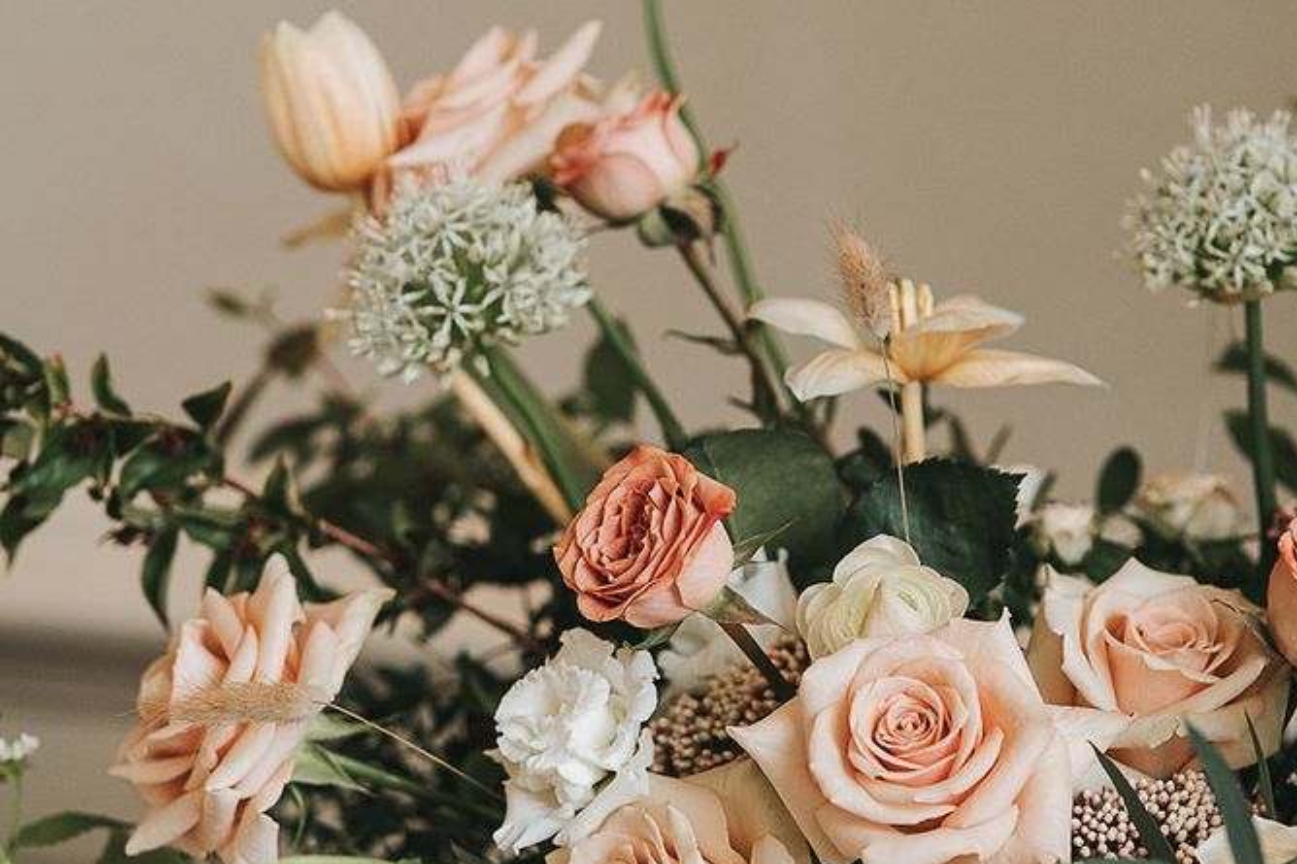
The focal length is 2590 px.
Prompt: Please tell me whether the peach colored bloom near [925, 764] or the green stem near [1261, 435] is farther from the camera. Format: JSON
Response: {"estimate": "green stem"}

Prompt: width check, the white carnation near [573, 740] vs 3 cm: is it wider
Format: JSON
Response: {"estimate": true}

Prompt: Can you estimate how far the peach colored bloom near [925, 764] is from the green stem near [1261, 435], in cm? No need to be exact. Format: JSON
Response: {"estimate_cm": 25}

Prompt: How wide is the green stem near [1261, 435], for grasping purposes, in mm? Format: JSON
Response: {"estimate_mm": 7}

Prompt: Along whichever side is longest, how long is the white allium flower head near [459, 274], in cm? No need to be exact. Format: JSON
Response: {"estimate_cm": 9}

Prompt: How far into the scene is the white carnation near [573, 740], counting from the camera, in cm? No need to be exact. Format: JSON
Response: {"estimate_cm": 79}

